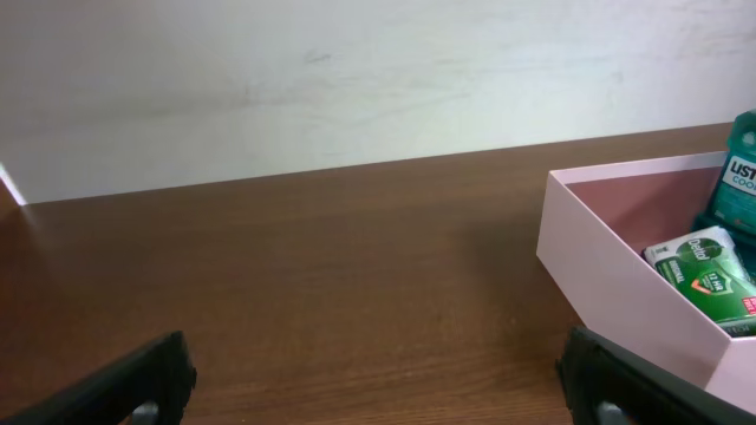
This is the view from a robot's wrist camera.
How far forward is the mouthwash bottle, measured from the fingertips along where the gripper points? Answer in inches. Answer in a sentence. The forward distance from the fingertips along the gripper's axis to the mouthwash bottle is 8.9 inches.
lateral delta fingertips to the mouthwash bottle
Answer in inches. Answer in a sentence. The left/right displacement of the mouthwash bottle relative to the tool tip is 12.0 inches to the right.
